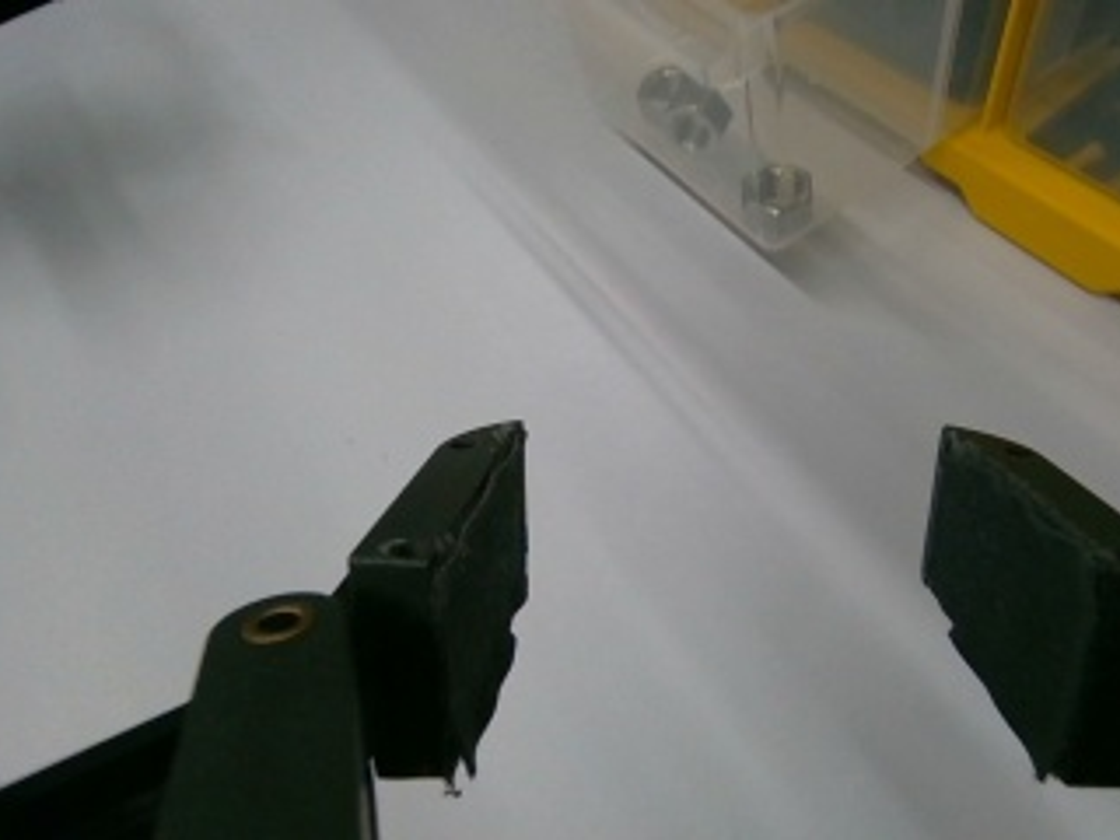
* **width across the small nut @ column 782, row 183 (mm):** 21
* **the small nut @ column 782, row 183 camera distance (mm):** 233
